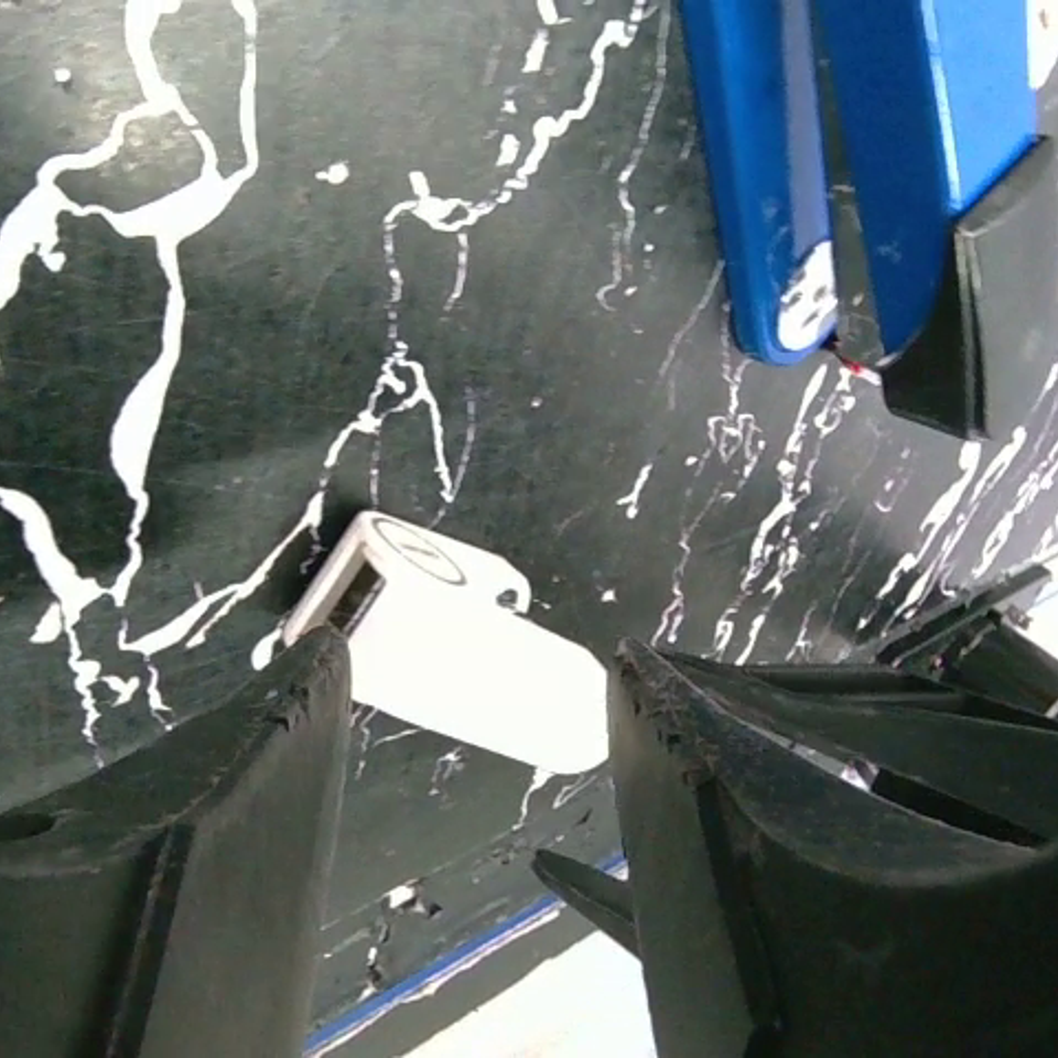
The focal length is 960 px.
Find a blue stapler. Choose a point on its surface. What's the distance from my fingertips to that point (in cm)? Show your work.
Where the fingertips would meet: at (474, 651), depth ≈ 14.9 cm
Blue stapler: at (873, 144), depth ≈ 15.5 cm
Ahead = object depth − fingertip depth = 15.5 − 14.9 = 0.6 cm
Right of the fingertips ≈ 6.5 cm
Down from the fingertips ≈ -8.2 cm
Straight-line distance = √(ahead² + right² + down²) = √(0.6² + 6.5² + (-8.2)²) = 10.5 cm
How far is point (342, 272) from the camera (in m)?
0.15
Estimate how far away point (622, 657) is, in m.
0.13
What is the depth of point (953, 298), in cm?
16.6
